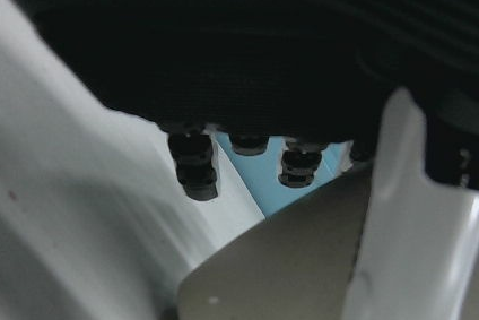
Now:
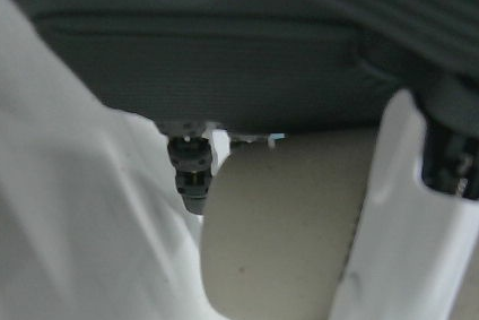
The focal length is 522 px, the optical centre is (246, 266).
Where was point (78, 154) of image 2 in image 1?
[176, 297]
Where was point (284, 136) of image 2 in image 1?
hidden
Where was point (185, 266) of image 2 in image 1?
out of view
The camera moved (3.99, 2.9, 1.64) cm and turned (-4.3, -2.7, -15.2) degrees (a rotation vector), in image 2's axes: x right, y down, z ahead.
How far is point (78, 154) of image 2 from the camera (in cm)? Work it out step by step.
In image 1: (176, 297)
Lens distortion: small
With the camera's turn undone = (176, 297) rotated by (4.3, 2.7, 15.2) degrees = (200, 242)
Disparity in x = 200 − 78 = 122 px
Pixels from centre = 200 − 246 = -46 px
Depth = (focal length × move right − pixels from centre × move ahead) ÷ disparity = (522 × 3.99 − (-46) × 1.64) ÷ 122 = (2082.78 − (-75.44)) ÷ 122 = 2158.22 ÷ 122 = 17.7 cm
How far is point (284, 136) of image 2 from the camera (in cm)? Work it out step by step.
In image 1: hidden, so can't triangulate
Estimated depth ≈ 11.0 cm
